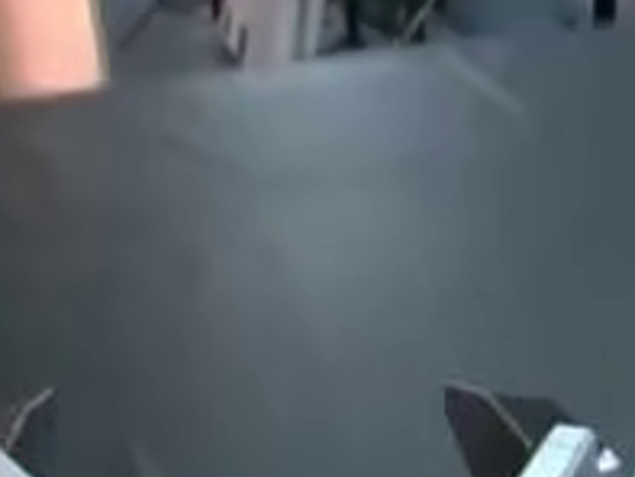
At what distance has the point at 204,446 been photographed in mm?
368

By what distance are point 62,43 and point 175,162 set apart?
1194 millimetres

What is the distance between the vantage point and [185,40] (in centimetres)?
345.2

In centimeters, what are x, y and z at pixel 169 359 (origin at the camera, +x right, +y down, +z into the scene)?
(-5.9, 4.7, 41.6)

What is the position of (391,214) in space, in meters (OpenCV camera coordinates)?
(0.034, -0.012, 0.512)

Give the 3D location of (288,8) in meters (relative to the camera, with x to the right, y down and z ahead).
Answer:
(-0.082, -0.613, 2.782)

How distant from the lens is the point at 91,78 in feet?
5.36

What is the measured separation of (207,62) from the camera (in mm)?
3244

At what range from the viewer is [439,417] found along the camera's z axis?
377 millimetres

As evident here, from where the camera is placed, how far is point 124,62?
330.0cm

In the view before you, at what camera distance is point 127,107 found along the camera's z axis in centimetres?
64.8

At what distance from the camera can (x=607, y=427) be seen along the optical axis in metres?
0.37

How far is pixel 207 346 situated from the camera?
42.1 cm

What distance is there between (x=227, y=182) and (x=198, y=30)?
10.159 ft

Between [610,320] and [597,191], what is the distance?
0.371ft

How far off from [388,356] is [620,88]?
295 mm
